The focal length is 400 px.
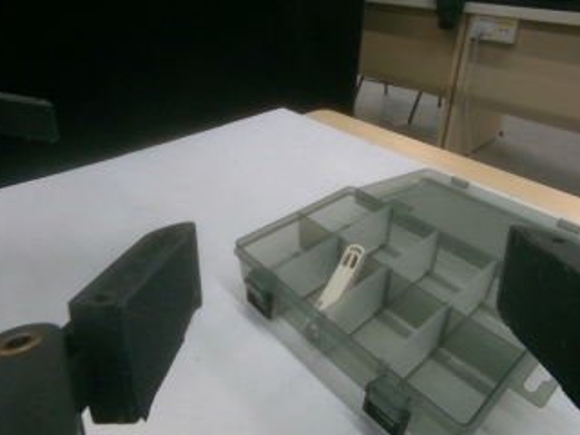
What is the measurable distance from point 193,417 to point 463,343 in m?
0.168

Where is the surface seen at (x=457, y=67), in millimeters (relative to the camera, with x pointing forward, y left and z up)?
(1605, -703, 627)

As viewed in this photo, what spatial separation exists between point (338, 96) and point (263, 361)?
1.236 meters

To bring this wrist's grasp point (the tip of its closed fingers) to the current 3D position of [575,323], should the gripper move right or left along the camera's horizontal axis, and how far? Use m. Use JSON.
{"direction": "right", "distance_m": 0.031}

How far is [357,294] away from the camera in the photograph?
10.08 inches

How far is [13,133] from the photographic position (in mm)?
258

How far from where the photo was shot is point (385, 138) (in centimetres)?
60.4

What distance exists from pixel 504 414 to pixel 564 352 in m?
0.201

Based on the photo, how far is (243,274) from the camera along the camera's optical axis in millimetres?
308

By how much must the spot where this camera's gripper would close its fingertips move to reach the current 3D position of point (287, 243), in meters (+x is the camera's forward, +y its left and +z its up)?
(0.223, 0.017, -0.016)

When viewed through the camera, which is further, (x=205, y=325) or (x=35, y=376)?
(x=205, y=325)

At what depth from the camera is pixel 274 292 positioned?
0.271 metres

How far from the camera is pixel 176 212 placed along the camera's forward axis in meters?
0.414

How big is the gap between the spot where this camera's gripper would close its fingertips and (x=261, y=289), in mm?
173

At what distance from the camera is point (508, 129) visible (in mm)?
2215

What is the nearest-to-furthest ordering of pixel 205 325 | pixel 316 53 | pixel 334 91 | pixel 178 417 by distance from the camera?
1. pixel 178 417
2. pixel 205 325
3. pixel 316 53
4. pixel 334 91

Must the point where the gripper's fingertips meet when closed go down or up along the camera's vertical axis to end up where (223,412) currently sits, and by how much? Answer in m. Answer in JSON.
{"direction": "down", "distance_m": 0.107}

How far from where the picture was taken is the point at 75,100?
0.755 metres

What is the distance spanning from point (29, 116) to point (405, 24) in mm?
1822

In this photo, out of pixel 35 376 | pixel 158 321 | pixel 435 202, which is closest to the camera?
pixel 35 376

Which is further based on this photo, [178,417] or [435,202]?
[435,202]

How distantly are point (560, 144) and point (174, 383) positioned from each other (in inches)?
95.58

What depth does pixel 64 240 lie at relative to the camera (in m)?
0.381

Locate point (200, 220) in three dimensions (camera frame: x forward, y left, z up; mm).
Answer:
(400, 89, -3)

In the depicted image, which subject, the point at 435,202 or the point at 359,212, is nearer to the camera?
the point at 359,212

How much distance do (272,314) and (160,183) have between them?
9.87 inches

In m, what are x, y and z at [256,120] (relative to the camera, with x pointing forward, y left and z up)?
(0.622, 0.051, 0.152)
